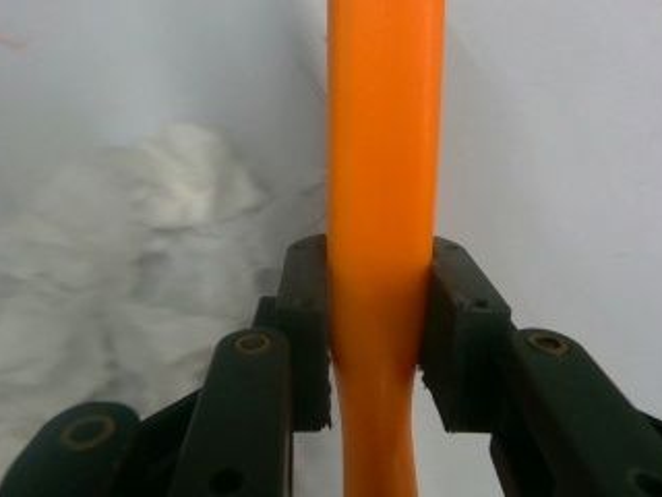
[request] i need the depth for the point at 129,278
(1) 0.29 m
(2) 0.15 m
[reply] 2
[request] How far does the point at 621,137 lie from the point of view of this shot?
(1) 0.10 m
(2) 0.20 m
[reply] 2
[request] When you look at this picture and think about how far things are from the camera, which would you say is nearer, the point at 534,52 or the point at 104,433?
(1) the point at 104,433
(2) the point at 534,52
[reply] 1
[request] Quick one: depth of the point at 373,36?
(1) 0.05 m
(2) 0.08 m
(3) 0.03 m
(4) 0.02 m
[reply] 2
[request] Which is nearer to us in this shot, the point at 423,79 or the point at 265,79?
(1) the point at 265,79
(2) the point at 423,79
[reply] 2
